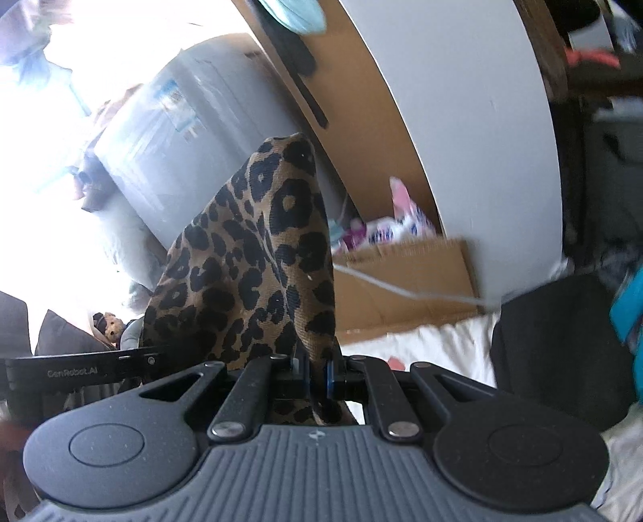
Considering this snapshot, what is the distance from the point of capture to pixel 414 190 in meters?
0.76

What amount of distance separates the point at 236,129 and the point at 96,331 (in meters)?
0.81

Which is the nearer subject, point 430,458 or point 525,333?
point 430,458

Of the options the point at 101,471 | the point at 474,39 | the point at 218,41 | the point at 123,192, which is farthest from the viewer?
the point at 123,192

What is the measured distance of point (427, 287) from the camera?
551 mm

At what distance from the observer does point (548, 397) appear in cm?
32.7

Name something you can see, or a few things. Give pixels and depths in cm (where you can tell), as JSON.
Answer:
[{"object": "cloth", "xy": [257, 273]}, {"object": "box", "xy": [406, 281], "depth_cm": 55.8}]

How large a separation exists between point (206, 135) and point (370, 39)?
0.39m

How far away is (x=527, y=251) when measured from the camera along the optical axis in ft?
1.52

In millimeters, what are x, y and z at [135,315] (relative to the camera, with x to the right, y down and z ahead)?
(-665, 153, 919)

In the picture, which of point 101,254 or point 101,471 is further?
point 101,254

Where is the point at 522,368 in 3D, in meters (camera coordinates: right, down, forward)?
(0.335, 0.158, 0.392)

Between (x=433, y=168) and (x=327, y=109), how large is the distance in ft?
1.24

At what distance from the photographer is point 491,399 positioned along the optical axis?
0.198 feet

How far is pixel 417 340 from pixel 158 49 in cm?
120.5

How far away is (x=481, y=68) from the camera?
0.955ft

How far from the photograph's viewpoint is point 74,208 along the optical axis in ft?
2.43

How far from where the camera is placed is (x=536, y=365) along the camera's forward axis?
373mm
